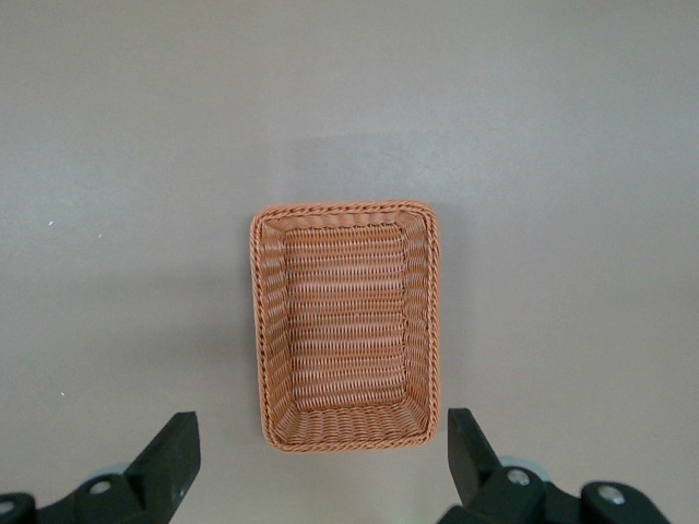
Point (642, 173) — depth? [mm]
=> 594 mm
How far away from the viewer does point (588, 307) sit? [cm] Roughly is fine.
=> 62 cm
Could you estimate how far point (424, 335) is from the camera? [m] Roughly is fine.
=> 0.58 m
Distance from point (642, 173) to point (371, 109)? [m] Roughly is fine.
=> 0.39 m
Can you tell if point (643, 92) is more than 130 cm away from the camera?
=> no
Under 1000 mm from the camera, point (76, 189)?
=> yes
